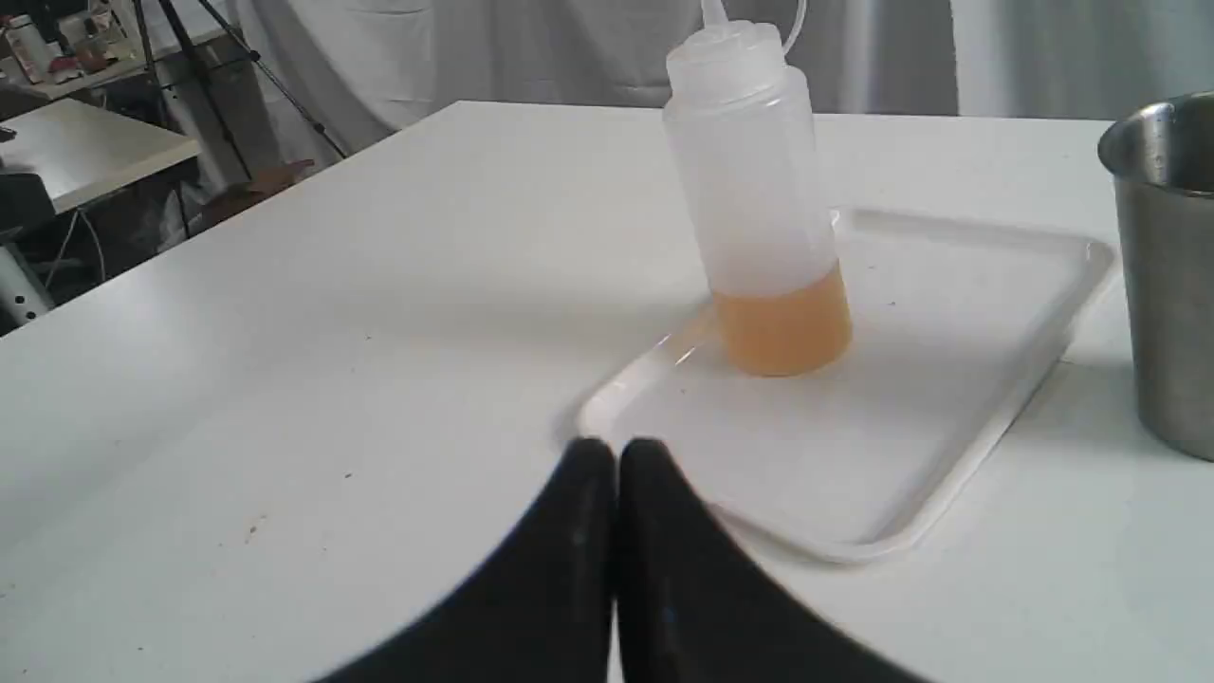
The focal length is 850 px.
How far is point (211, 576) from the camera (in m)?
0.425
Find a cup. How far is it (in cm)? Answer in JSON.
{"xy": [1157, 145], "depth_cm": 33.6}
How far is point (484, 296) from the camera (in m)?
0.637
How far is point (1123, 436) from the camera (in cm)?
37.4
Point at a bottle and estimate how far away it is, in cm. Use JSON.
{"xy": [740, 115], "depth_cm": 37.7}
